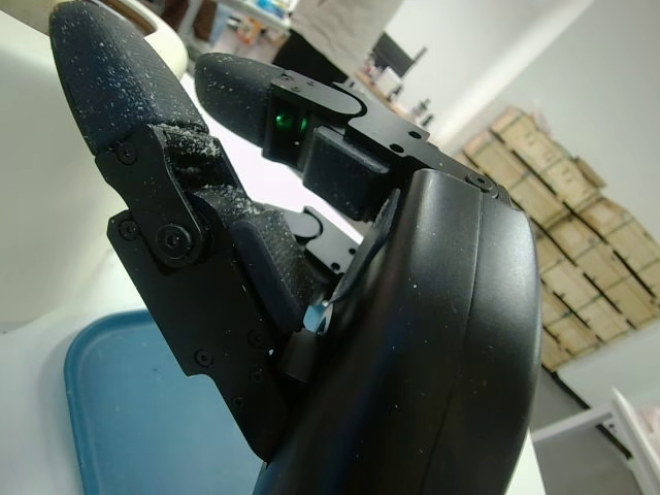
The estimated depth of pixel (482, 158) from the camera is 2.77 metres.
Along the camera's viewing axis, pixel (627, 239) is 2.51 metres out.
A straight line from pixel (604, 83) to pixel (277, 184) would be 3.11 metres long.
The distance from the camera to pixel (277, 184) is 0.54 metres.
